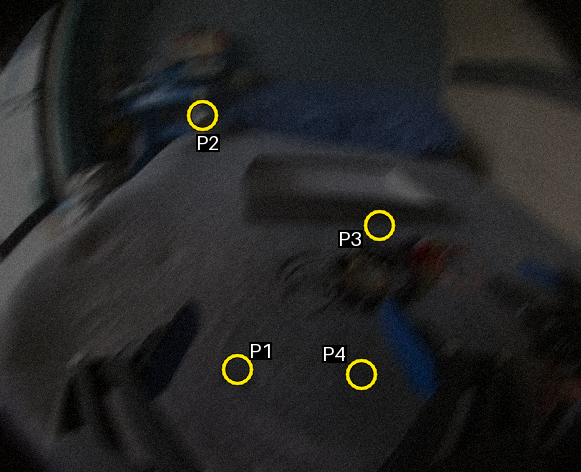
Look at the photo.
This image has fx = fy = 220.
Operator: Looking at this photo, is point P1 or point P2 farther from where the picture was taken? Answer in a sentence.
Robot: Between point P1 and point P2, the object deeper in the scene is point P2.
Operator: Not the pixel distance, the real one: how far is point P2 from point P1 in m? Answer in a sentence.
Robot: As the crow flies, point P2 to point P1 is 1.061 m.
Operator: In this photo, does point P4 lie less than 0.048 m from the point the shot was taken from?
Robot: no
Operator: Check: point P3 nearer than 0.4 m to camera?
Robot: yes
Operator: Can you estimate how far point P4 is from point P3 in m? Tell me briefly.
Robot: From point P3 to point P4 it is 0.205 m.
